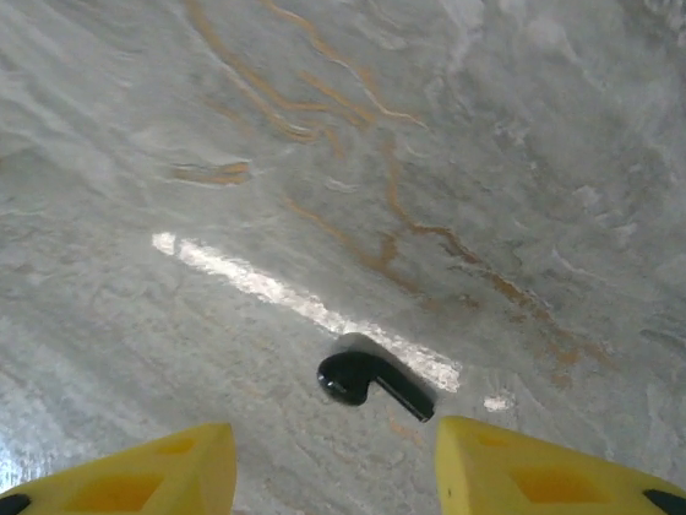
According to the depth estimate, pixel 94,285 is 6.0 in from the camera.
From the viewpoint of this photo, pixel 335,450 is 5.7 in away.
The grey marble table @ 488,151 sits 4.4 in from the camera.
